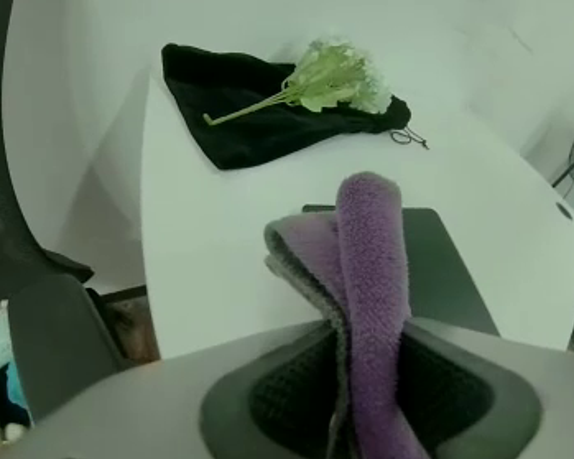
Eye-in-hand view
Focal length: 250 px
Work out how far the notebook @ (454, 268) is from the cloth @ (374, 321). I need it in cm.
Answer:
15.7 cm
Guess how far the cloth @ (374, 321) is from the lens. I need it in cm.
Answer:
9.2 cm
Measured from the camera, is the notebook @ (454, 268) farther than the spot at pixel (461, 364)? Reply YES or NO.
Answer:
YES
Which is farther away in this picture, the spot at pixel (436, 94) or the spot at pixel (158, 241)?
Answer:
The spot at pixel (436, 94)
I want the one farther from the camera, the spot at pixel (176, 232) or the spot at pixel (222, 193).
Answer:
The spot at pixel (222, 193)
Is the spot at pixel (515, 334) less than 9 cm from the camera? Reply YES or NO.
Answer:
NO
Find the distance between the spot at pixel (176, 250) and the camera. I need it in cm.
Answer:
18.2 cm
